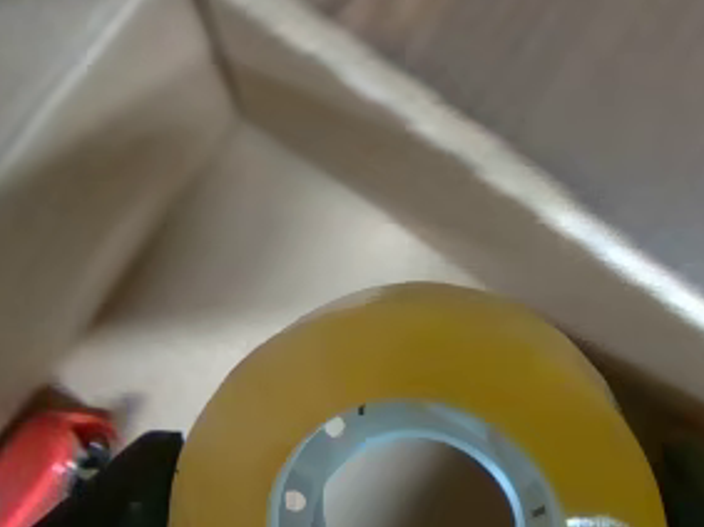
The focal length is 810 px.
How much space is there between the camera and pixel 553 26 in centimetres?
20.0

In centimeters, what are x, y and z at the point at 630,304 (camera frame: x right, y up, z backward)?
(3.9, -0.6, -11.2)

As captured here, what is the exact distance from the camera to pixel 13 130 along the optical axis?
9.4 cm

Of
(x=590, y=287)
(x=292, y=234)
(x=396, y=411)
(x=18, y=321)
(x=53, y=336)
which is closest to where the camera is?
(x=396, y=411)

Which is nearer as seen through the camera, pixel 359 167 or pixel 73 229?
pixel 73 229

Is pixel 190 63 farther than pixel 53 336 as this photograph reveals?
No

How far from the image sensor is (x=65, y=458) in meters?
0.167

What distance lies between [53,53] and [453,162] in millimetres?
49

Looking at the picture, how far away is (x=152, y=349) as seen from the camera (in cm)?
19.1

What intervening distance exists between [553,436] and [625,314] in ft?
0.152

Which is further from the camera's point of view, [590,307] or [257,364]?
[590,307]

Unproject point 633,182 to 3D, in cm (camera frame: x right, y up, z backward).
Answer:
(7.2, 2.1, -20.2)

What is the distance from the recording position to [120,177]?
137mm

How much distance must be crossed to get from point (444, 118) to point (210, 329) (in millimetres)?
109

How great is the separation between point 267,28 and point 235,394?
43mm

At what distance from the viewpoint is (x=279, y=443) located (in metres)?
0.085

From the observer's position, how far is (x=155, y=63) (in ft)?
0.376

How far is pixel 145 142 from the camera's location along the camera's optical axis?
137 mm

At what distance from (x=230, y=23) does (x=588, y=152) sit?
0.397 ft

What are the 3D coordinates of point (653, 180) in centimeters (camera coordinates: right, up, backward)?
(7.8, 2.1, -20.2)

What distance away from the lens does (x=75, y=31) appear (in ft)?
0.307

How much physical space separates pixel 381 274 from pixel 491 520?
6.4cm

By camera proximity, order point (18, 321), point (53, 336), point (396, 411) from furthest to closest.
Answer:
1. point (53, 336)
2. point (18, 321)
3. point (396, 411)
